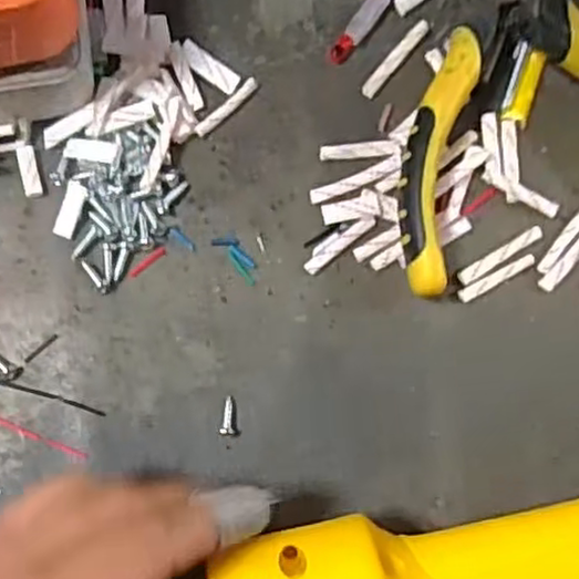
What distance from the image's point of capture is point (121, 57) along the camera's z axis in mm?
276

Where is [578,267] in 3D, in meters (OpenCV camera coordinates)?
(0.094, -0.004, 0.275)

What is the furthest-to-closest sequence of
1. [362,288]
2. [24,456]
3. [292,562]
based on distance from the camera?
[362,288] > [24,456] > [292,562]

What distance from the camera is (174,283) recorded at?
0.26 m

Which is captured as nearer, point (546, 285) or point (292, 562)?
point (292, 562)

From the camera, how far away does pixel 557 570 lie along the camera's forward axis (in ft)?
0.69

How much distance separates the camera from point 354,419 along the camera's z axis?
25.6 cm

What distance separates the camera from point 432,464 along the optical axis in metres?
0.26

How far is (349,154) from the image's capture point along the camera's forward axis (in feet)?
0.91

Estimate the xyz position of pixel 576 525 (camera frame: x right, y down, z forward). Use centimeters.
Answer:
(8.0, 6.8, 21.6)

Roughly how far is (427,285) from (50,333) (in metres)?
0.13

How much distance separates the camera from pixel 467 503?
0.25 meters

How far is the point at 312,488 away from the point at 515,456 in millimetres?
68

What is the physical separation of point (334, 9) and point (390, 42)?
0.077ft

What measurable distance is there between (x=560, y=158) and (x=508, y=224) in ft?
0.10

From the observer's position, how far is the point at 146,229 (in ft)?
0.87

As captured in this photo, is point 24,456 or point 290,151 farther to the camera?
point 290,151

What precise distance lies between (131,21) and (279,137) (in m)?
0.07

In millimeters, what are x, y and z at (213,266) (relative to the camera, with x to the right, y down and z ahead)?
(-28, -7, 266)

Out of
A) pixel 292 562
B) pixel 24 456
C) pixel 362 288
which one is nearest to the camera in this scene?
pixel 292 562

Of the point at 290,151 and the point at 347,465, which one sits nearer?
the point at 347,465

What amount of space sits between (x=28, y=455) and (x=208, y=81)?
0.480 ft

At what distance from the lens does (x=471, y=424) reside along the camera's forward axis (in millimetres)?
261
